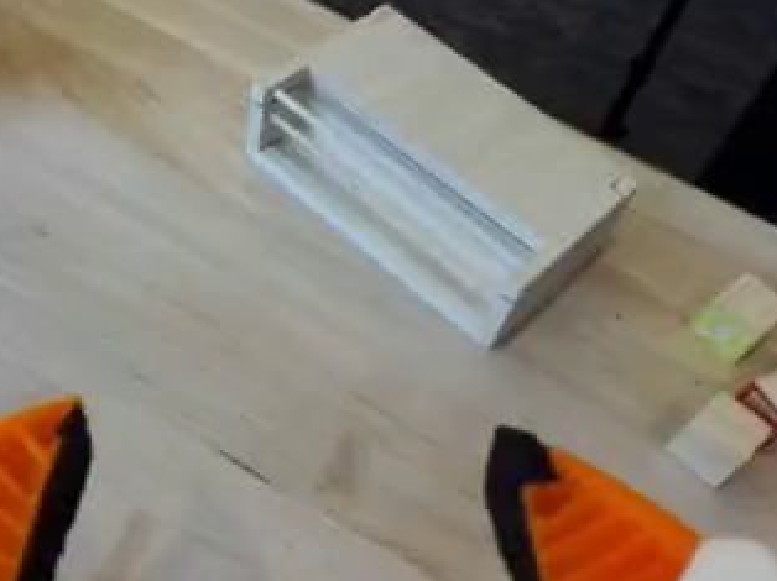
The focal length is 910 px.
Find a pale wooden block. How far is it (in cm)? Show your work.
Pixel: (723, 433)
Endpoints: (692, 466), (749, 409)
Size in the image = √((749 − 692)² + (466 − 409)²) = 81 px
Actual size ≈ 3.8 cm
Depth = focal length × actual size / size in the image = 910 × 3.8 / 81 = 42.7 cm
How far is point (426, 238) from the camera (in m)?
0.493
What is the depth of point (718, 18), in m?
2.085
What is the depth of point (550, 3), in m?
2.055
